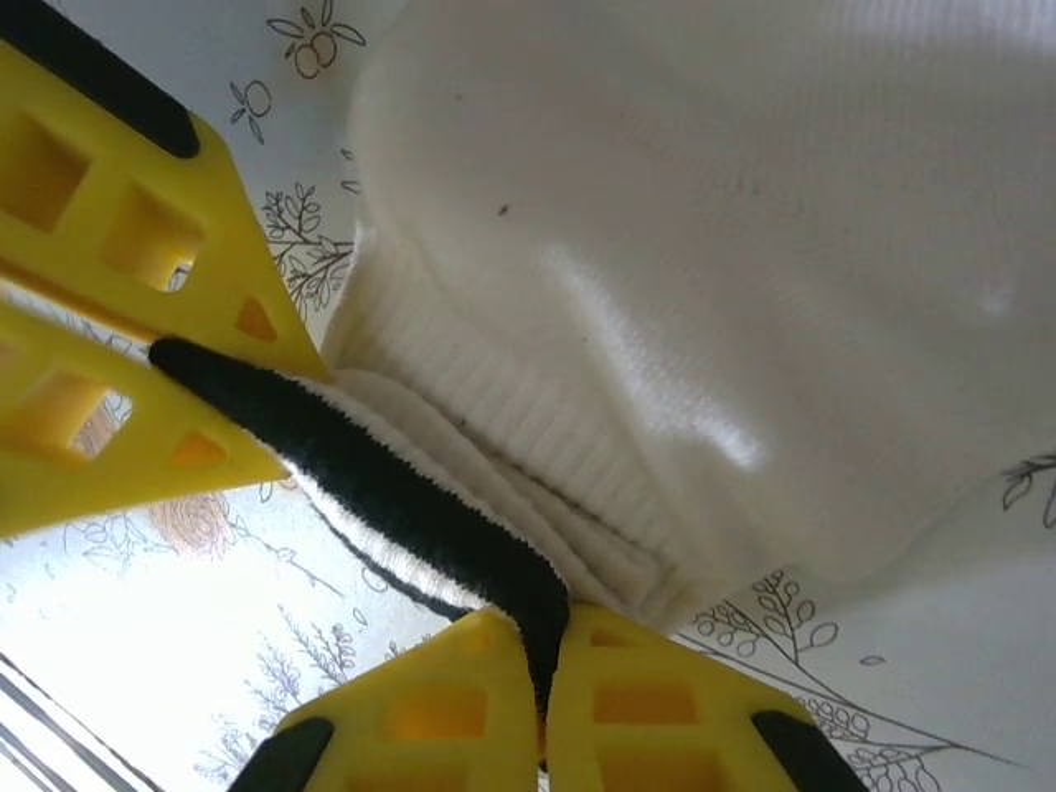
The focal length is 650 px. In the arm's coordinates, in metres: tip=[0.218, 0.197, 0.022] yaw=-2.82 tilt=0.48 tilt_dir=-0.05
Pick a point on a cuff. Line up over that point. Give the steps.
Cuff: pixel (495, 444)
Where the gripper would land: (579, 588)
Error right in the picture ≈ -0.008 m
Error up in the picture ≈ 0.028 m
Picture right, in the arm's axes = (cos(yaw), sin(yaw)) = (cos(-2.82), sin(-2.82)) = (-0.949, -0.316)
Picture up, in the arm's axes = (-sin(yaw), cos(yaw)) = (0.316, -0.949)
Move = error right * picture right + error up * picture up = -0.008 * (-0.949, -0.316) + 0.028 * (0.316, -0.949) = (0.016, -0.024) m
New position = tip + move = (0.218, 0.197) + (0.016, -0.024) = (0.234, 0.173) m
Length of the move = sqrt(0.016^2 + (-0.024)^2) = 0.029 m
Lined up before the move (within 0.02 m)? 0.029 >= 0.02, so no
